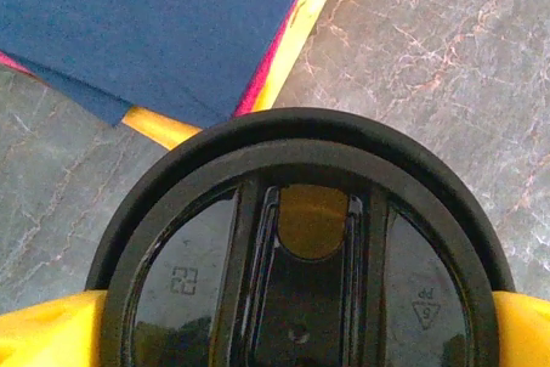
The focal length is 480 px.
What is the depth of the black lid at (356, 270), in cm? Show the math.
Real size ≈ 8.1 cm
Endpoints: (92, 270), (508, 270)
Size in pixels = 508 - 92 = 416 px
Distance = focal length · real size / size in pixels = 480 · 8.1 / 416 = 9.3 cm
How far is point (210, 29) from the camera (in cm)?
14.7
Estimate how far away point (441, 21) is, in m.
0.216
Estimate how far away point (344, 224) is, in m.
0.093
